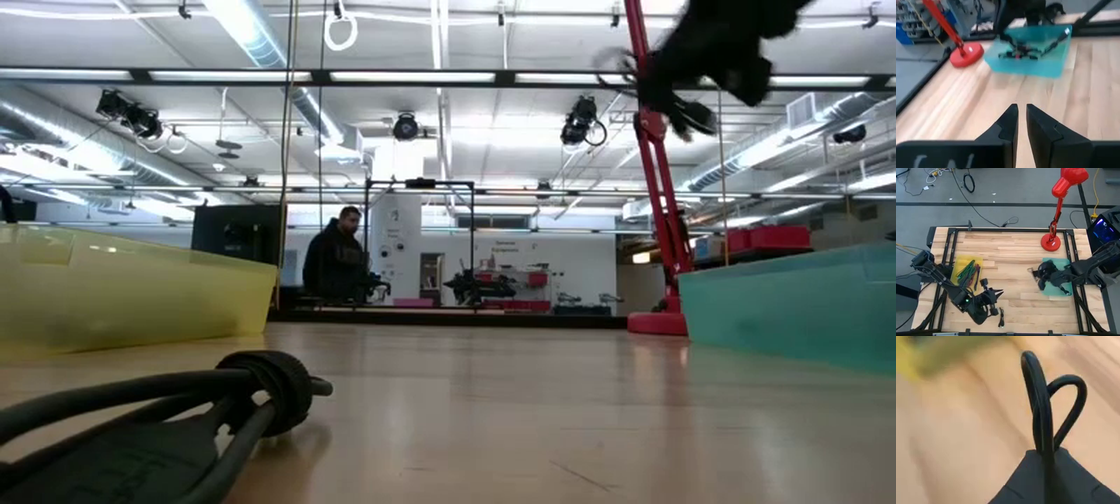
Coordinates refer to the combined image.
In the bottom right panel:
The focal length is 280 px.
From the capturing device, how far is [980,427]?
1.271 ft

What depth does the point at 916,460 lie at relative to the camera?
0.39 metres

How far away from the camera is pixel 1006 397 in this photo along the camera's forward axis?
1.325 feet

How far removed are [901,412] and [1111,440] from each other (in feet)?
1.04

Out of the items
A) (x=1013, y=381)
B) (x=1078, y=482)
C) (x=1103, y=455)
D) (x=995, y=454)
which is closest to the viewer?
(x=1078, y=482)

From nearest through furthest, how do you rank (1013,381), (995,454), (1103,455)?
1. (1103,455)
2. (995,454)
3. (1013,381)

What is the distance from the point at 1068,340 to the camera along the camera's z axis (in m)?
0.43

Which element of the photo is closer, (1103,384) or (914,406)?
(1103,384)

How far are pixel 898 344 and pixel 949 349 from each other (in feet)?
0.44

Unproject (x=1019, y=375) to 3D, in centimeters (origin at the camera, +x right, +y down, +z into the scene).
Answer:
(1.7, -6.7, 41.9)

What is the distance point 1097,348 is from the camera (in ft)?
1.32

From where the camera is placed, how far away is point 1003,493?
7.1 centimetres

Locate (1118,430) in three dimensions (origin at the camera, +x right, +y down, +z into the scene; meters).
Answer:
(0.130, 0.012, 0.326)

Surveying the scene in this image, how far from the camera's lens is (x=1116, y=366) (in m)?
0.38

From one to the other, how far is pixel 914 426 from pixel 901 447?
3.6 cm

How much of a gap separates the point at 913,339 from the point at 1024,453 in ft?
1.08

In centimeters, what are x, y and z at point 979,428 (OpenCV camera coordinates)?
(-3.9, 1.2, 38.6)

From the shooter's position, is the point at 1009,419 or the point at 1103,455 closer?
the point at 1103,455

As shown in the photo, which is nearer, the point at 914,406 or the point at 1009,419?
the point at 1009,419

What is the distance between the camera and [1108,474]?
0.987 feet

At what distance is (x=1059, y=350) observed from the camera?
0.42m

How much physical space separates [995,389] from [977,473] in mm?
132

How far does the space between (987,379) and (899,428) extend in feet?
0.51
